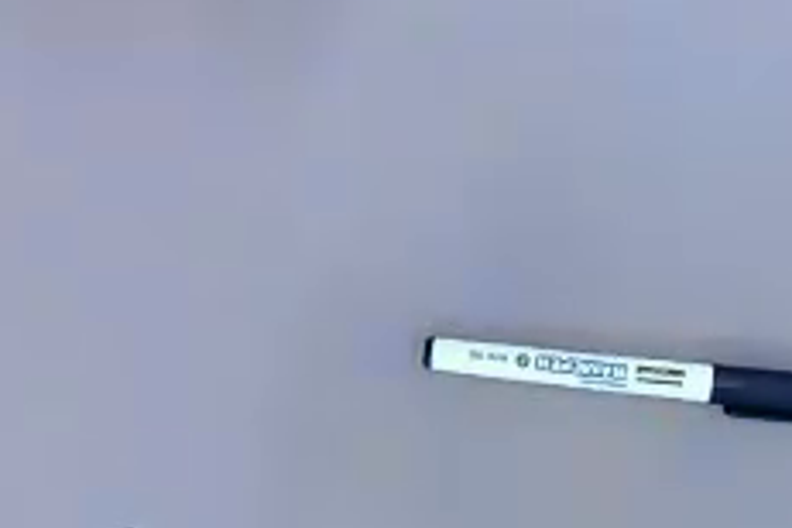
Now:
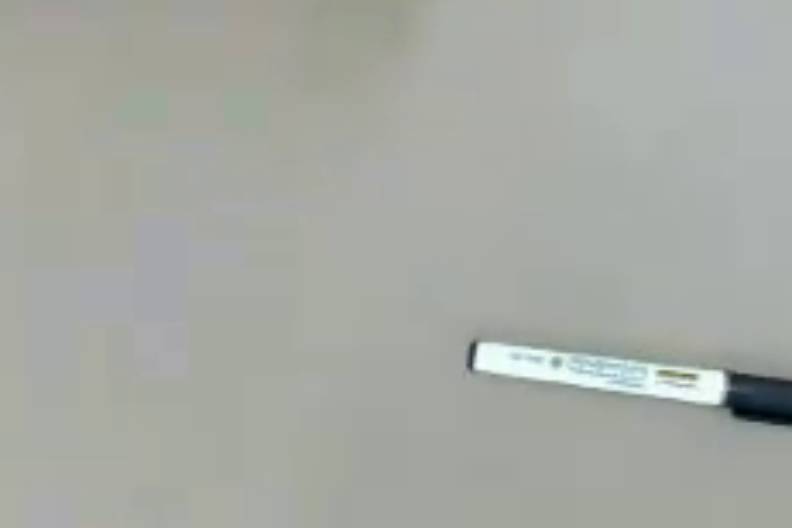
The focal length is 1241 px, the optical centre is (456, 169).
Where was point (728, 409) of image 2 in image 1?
[717, 406]
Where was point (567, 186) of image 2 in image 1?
[528, 160]
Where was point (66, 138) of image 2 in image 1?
out of view
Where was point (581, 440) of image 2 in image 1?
[553, 440]
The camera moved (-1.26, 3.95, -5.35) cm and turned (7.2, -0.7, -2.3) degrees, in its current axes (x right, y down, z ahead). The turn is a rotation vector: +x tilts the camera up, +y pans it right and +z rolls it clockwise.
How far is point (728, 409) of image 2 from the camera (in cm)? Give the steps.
In image 1: (717, 406)
Lens distortion: too large to triangulate
Depth by eye: about 41.1 cm
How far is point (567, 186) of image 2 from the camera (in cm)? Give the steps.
In image 1: (528, 160)
Lens distortion: small
With the camera's turn undone = (528, 160) rotated by (-7.2, 0.7, 2.3) degrees = (541, 320)
Shift in y = 320 - 186 = 134 px
Pixels from centre = 320 - 169 = 151 px
Depth = (focal length * move down - pixels from centre * move ahead) / shift = (1241 * 3.95 - 151 * (-5.35)) / 134 = (4901.95 - (-807.85)) / 134 = 5709.8 / 134 = 42.6 cm
